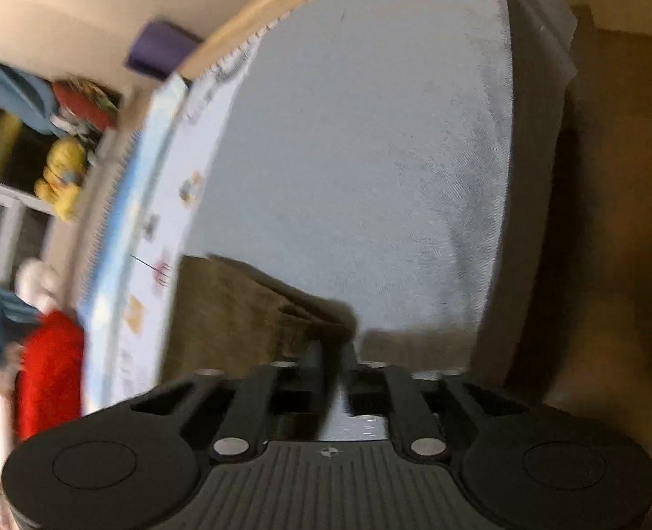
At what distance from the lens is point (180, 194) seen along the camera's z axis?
494 millimetres

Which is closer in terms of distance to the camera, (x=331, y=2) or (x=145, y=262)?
(x=331, y=2)

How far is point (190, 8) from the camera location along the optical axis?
2.817ft

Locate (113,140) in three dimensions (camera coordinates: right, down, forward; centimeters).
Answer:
(-92.7, -54.7, 117.8)

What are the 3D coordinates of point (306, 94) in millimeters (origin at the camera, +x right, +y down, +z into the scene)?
(-20, -165, 294)

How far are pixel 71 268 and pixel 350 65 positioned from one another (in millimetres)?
1462

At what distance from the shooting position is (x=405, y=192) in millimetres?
189

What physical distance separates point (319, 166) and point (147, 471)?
0.775 feet

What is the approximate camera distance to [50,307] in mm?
1101

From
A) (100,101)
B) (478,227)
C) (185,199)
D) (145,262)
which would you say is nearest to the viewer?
(478,227)

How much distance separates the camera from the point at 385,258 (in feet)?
0.62

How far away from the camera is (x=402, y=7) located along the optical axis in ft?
0.73

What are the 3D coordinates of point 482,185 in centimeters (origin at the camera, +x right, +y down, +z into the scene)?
(8.0, -4.1, 15.6)

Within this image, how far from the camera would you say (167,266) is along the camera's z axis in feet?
1.50

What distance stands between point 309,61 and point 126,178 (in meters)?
1.00

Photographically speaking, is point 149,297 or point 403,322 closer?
point 403,322

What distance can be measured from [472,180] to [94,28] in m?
1.64

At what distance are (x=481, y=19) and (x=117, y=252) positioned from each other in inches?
36.88

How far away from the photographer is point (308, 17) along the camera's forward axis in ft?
1.13

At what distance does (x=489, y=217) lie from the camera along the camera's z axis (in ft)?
0.49

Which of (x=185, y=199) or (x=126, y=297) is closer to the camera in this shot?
(x=185, y=199)

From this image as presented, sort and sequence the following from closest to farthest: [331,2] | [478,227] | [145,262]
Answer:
[478,227] < [331,2] < [145,262]
